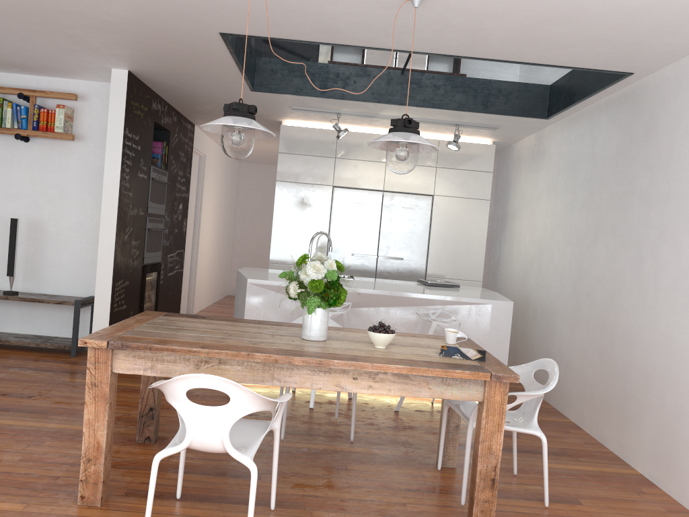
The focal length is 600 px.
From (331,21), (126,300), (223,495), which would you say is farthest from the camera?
(126,300)

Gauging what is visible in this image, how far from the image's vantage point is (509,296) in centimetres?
649

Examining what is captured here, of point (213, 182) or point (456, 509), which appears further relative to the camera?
point (213, 182)

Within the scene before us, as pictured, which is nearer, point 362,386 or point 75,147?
point 362,386

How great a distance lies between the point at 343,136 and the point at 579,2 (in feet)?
10.8

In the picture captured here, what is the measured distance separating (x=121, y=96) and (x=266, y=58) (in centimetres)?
130

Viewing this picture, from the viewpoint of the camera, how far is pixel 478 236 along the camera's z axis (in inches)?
263

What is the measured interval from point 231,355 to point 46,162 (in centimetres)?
402

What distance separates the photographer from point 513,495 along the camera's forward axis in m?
3.12

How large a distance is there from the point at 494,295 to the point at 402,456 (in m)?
1.97

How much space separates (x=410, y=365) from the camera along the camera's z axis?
8.51 feet

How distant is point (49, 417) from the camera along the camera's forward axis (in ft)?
12.1

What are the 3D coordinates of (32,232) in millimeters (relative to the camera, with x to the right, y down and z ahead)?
(-2925, -243, 5597)

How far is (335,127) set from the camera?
5.90 m

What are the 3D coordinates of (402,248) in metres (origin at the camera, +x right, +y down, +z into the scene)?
(0.64, -0.12, 6.67)

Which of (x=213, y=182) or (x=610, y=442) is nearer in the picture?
(x=610, y=442)

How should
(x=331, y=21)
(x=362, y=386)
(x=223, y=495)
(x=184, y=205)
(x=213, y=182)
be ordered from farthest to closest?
(x=213, y=182) → (x=184, y=205) → (x=331, y=21) → (x=223, y=495) → (x=362, y=386)

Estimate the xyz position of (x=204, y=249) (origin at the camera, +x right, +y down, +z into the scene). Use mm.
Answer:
(-2053, -133, 8730)

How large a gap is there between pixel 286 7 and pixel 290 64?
2075 mm

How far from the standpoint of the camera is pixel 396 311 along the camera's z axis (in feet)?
15.8

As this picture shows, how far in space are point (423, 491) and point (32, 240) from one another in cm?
440

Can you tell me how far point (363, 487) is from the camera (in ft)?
10.0

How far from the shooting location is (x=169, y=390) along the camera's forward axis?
2.30 metres
